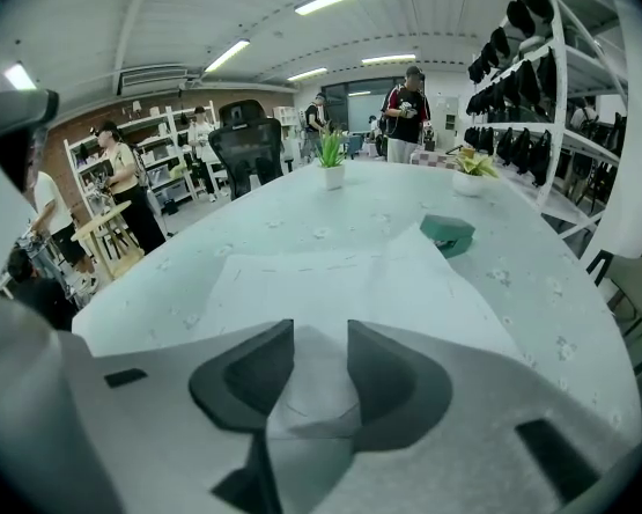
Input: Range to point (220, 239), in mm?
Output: about 228 mm
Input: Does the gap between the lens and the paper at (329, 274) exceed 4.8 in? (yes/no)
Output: yes
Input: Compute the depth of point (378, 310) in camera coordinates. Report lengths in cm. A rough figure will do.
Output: about 12 cm
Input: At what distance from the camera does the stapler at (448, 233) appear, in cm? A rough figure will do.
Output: about 14 cm
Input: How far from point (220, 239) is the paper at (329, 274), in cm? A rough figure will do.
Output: about 17 cm
